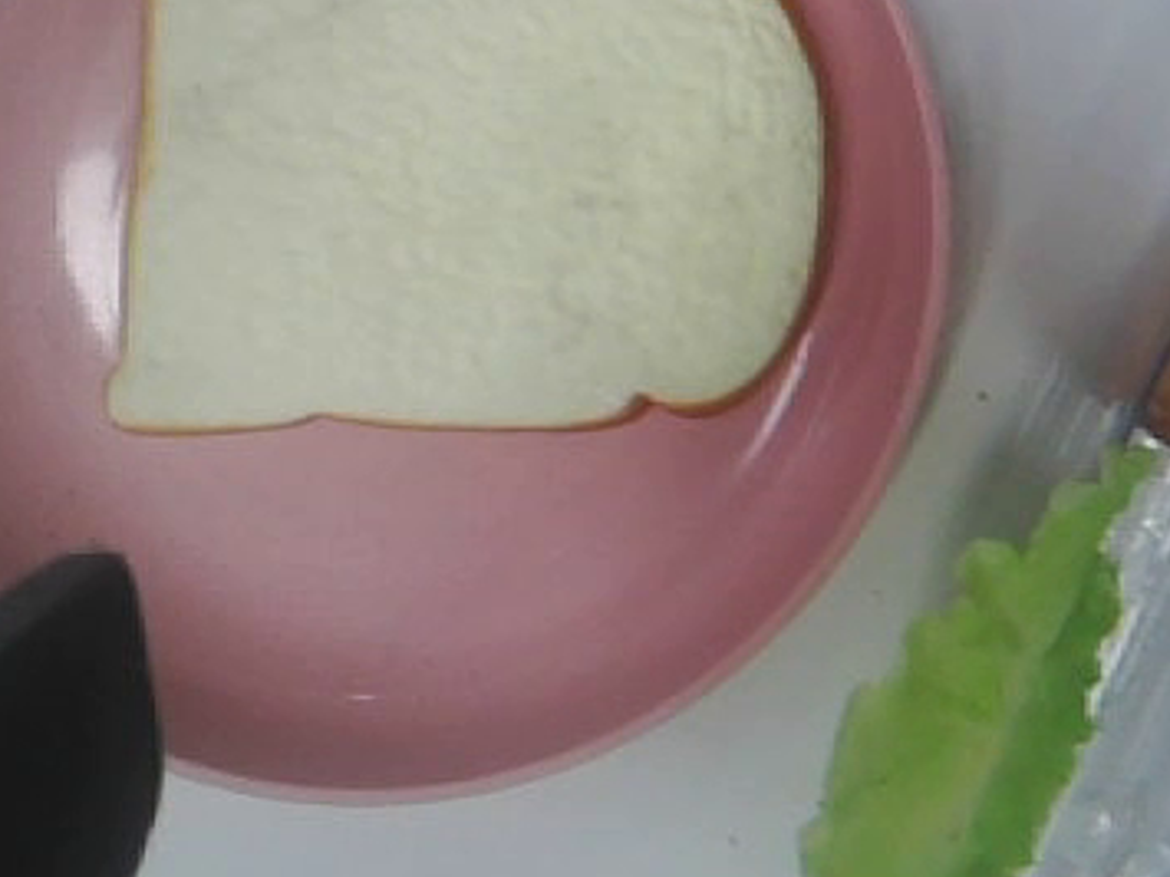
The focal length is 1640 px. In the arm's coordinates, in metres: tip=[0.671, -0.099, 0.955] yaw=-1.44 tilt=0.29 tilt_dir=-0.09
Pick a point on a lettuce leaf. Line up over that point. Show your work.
Lettuce leaf: pixel (957, 750)
Going straight down, the gripper lands at: (665, 293)
Offset right in the image ≈ 0.046 m
Offset up in the image ≈ -0.070 m
Image right, in the arm's axes = (cos(yaw), sin(yaw)) = (cos(-1.44), sin(-1.44)) = (0.130, -0.991)
Image up, in the arm's axes = (-sin(yaw), cos(yaw)) = (0.991, 0.130)
Move = offset right × image right + offset up × image up = 0.046 × (0.130, -0.991) + (-0.070) × (0.991, 0.130) = (-0.063, -0.055) m
Target = tip + move = (0.671, -0.099) + (-0.063, -0.055) = (0.608, -0.154) m
Distance to move = √((-0.063)² + (-0.055)²) = 0.084 m
Already lined up (within 0.02 m)? 0.084 ≥ 0.02, so no
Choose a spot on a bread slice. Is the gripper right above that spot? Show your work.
Bread slice: pixel (479, 166)
Going straight down, the gripper lands at: (665, 293)
Offset right in the image ≈ -0.034 m
Offset up in the image ≈ 0.024 m
Image right, in the arm's axes = (cos(yaw), sin(yaw)) = (cos(-1.44), sin(-1.44)) = (0.130, -0.991)
Image up, in the arm's axes = (-sin(yaw), cos(yaw)) = (0.991, 0.130)
Move = offset right × image right + offset up × image up = -0.034 × (0.130, -0.991) + 0.024 × (0.991, 0.130) = (0.019, 0.037) m
Target = tip + move = (0.671, -0.099) + (0.019, 0.037) = (0.690, -0.062) m
Distance to move = √(0.019² + 0.037²) = 0.042 m
Lined up (within 0.02 m)? 0.042 ≥ 0.02, so no
